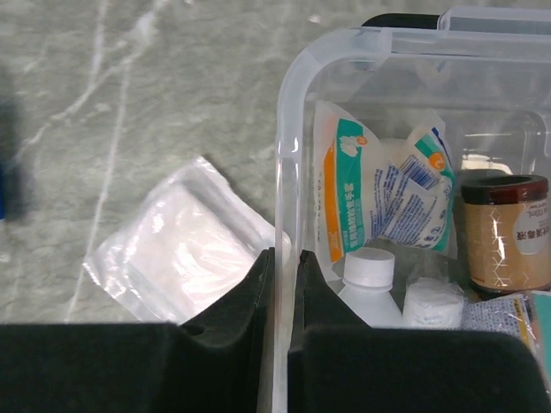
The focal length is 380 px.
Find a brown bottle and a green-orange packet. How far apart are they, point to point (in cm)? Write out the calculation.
Brown bottle: pixel (506, 232), depth ≈ 20.2 cm
Green-orange packet: pixel (383, 189), depth ≈ 19.0 cm
Offset in the image plane ≈ 7.1 cm
Depth offset = 20.2 − 19.0 = 1.2 cm
Total distance = √(offset in the image plane² + depth offset²) = √(7.1² + 1.2²) = 7.2 cm
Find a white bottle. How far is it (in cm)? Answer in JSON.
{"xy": [369, 285], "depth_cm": 18.9}
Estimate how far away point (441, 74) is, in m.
0.190
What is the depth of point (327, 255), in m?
0.173
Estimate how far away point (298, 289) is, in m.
0.103
